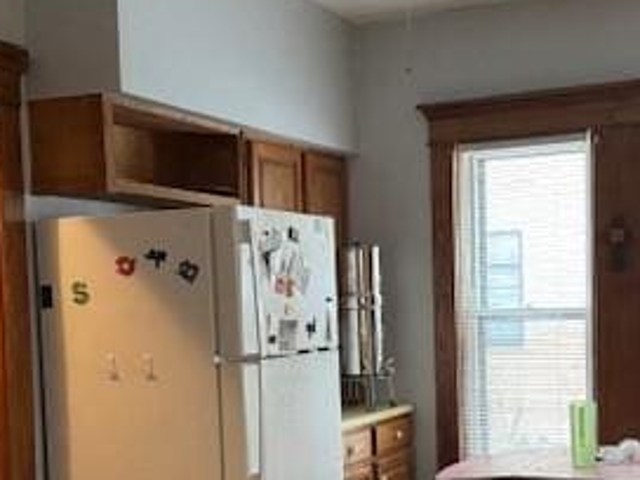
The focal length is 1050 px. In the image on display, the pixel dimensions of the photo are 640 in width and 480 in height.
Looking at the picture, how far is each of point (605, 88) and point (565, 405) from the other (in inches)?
54.2

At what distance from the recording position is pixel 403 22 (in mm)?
4927

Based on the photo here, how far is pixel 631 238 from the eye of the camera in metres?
4.38

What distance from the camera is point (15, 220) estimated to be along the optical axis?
3427 mm

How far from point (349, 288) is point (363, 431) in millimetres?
675

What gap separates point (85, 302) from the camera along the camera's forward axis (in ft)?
11.2

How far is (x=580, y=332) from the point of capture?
4530 millimetres

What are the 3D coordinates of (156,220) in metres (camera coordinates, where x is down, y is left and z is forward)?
(-0.06, 0.50, 3.31)

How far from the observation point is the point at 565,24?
457cm

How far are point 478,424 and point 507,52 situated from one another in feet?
5.48

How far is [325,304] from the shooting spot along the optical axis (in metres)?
3.75

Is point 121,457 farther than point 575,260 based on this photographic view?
No

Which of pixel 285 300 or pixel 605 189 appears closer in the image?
pixel 285 300

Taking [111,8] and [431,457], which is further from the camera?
[431,457]

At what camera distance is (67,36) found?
348 cm

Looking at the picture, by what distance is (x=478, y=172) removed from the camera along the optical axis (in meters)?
4.79

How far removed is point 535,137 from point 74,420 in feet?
7.71

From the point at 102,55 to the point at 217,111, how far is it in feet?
2.01

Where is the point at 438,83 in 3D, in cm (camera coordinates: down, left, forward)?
(-70, -54, 482)

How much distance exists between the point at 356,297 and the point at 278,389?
1317 mm

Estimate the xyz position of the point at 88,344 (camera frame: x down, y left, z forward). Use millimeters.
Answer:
(341, 743, 3398)
